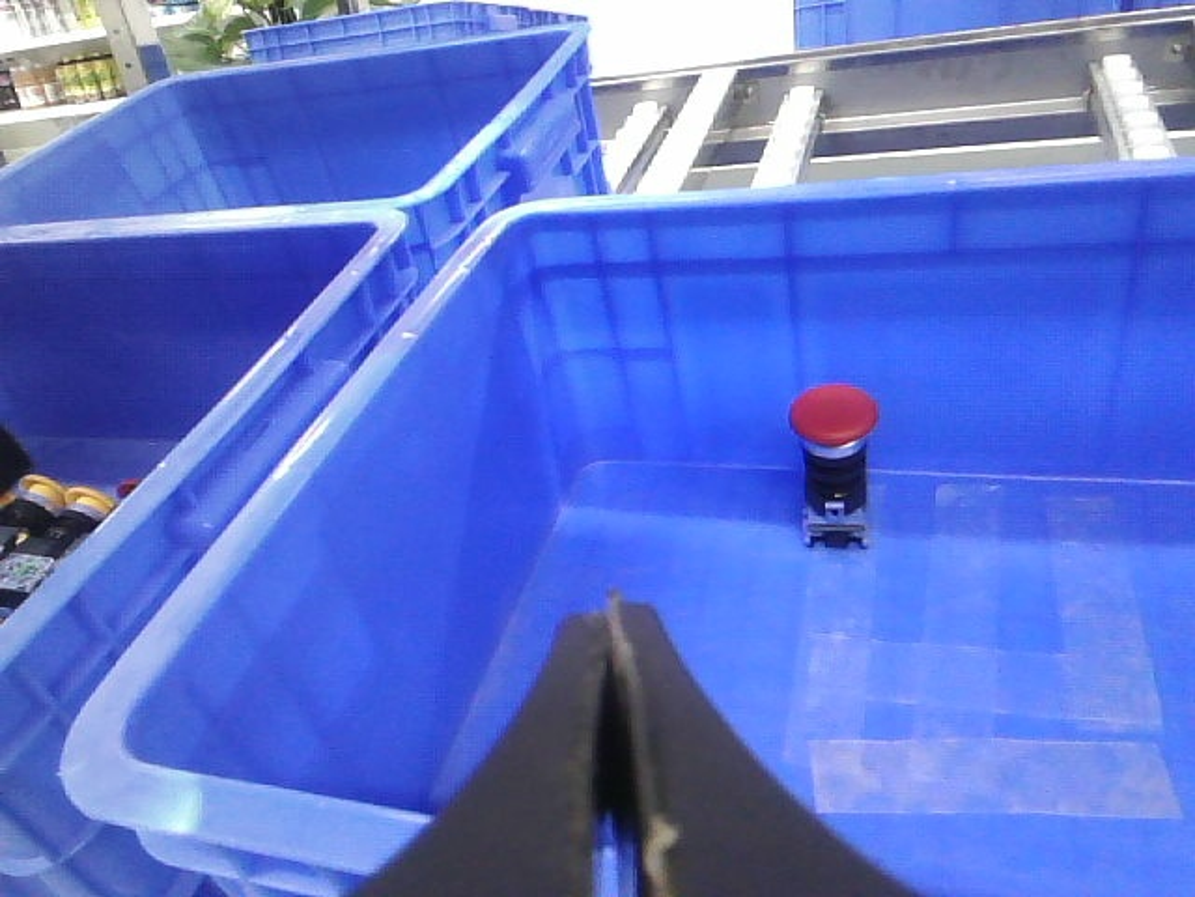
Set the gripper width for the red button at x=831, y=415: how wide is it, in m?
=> 0.038 m
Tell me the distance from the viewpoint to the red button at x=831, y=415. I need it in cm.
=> 41.8 cm
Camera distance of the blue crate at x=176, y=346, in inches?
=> 22.9 in
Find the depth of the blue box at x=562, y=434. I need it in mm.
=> 513 mm
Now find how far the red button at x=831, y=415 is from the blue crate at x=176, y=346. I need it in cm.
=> 40.8 cm
